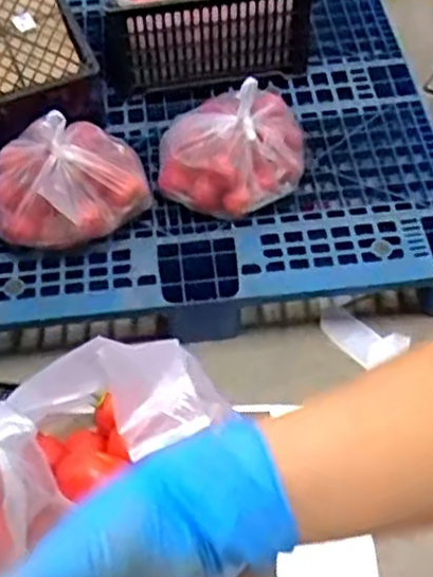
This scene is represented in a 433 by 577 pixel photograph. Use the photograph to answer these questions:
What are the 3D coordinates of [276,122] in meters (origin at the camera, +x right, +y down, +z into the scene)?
(0.124, -0.343, 1.550)

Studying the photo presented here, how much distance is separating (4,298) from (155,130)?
0.532m

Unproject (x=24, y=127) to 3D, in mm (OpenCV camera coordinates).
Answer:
(-411, -345, 1597)

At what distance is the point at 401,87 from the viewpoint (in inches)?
67.66

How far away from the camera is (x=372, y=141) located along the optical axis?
1.672 metres

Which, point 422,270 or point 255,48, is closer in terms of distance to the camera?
point 422,270

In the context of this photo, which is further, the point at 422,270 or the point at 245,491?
the point at 422,270

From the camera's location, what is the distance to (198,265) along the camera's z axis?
149.9 cm

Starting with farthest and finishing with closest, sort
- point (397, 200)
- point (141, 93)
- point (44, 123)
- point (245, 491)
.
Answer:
point (141, 93)
point (397, 200)
point (44, 123)
point (245, 491)

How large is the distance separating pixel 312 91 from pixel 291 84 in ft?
0.175

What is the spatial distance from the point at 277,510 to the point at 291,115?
1383 mm

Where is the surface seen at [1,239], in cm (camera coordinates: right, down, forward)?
(-43.9, -10.0, 153.5)

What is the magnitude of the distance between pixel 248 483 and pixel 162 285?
1150 millimetres

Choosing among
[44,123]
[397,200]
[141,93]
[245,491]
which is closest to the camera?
[245,491]

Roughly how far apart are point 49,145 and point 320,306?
0.621 meters

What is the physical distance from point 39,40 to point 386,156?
803 mm

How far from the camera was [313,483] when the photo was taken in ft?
1.105

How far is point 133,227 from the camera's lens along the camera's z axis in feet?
5.088

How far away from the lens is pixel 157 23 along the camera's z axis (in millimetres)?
1601

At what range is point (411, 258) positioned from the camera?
149.7 cm

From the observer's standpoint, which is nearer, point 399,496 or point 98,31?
point 399,496

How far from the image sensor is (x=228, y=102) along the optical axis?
158.6cm

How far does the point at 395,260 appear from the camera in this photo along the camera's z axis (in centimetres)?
149.3
